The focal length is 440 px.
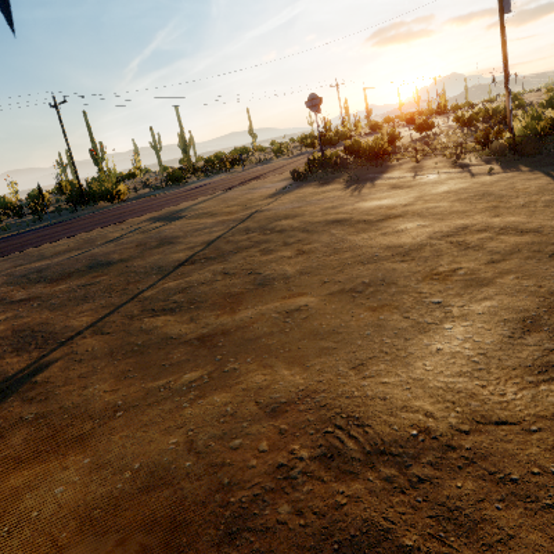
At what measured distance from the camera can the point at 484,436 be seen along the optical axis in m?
4.10

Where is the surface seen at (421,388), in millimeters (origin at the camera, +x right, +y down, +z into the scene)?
(1649, 1236, 4998)

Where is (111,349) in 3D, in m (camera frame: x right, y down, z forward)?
(-2.83, 1.21, 8.09)

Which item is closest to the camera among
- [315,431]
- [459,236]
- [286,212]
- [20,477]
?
[315,431]

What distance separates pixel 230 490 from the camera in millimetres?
4267

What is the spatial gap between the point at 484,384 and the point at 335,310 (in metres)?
3.10

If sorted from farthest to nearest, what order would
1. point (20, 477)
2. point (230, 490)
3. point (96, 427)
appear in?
point (96, 427)
point (20, 477)
point (230, 490)

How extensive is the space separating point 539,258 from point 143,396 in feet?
22.9

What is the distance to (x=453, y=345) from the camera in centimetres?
569

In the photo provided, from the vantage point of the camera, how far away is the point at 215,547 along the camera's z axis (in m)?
3.77

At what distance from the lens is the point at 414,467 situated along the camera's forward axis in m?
3.96

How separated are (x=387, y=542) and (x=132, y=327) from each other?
6.63 meters

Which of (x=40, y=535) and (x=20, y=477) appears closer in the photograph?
(x=40, y=535)

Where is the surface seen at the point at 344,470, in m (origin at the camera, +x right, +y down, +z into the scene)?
(0.63, 1.73, 4.14)

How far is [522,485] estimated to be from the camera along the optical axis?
3491mm

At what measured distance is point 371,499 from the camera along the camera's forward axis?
3.75 meters

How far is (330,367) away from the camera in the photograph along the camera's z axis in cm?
589

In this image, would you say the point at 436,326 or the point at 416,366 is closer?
the point at 416,366

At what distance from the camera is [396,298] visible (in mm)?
7436

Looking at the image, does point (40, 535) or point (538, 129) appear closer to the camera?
point (40, 535)

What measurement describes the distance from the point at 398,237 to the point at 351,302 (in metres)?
3.64

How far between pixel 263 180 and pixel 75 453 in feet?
82.2

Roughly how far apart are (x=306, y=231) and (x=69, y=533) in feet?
32.4
